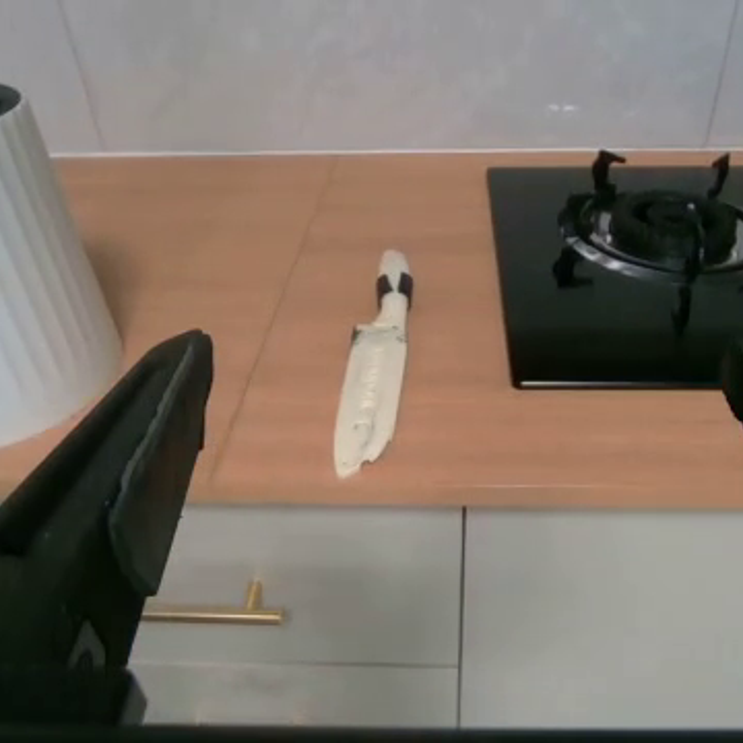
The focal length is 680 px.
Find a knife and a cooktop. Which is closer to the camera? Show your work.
Knife: at (376, 362), depth: about 49.2 cm
Cooktop: at (665, 261), depth: about 61.7 cm
Comparison: 49.2 < 61.7
Closer to the camera: knife
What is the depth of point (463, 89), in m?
0.834
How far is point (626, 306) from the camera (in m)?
0.568
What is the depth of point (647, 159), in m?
0.849
